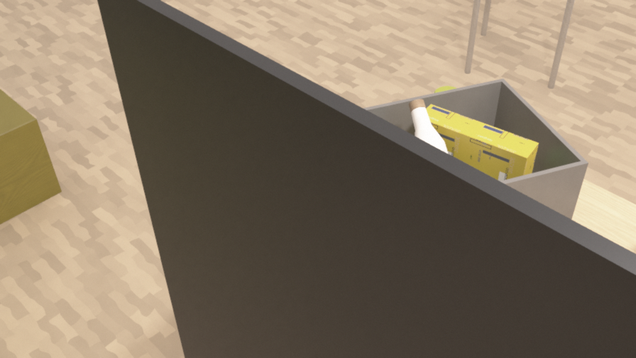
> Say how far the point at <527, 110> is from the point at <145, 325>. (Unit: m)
1.38 m
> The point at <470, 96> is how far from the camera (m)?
1.46 m
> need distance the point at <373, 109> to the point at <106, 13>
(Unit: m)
0.60 m
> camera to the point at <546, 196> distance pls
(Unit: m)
1.27 m
